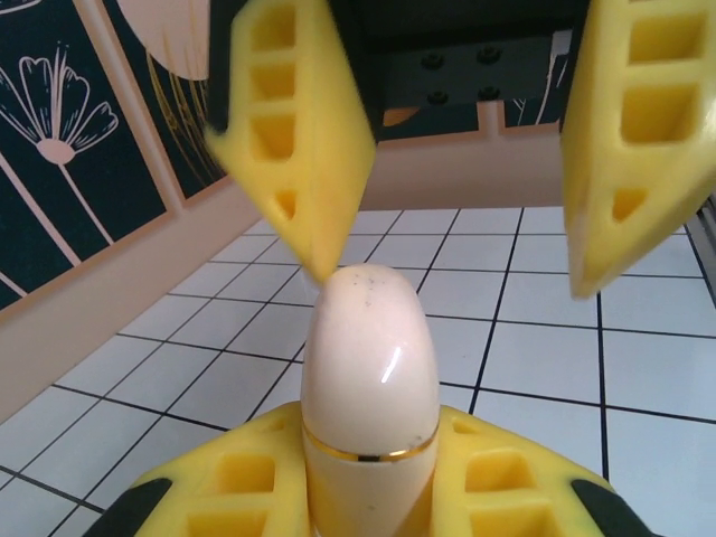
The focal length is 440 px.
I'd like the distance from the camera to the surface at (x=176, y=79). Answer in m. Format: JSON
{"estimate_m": 0.70}
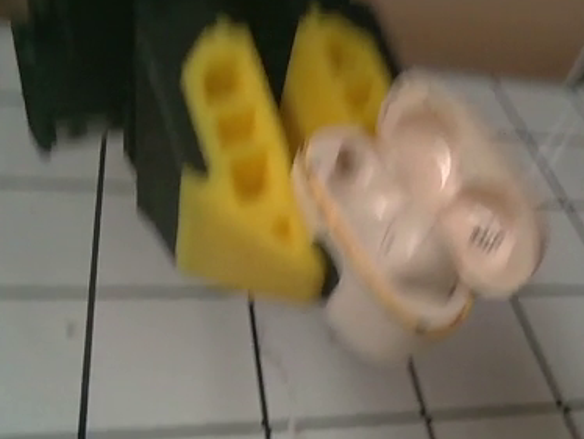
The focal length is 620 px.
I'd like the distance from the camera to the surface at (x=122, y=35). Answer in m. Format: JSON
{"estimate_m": 0.16}
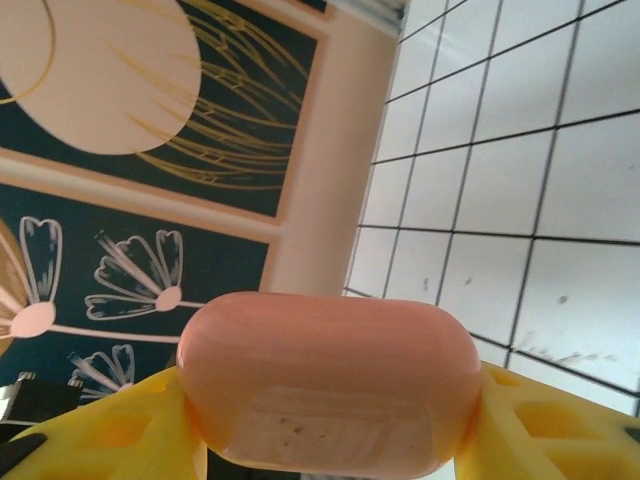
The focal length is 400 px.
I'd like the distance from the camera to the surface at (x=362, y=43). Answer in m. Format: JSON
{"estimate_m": 0.69}
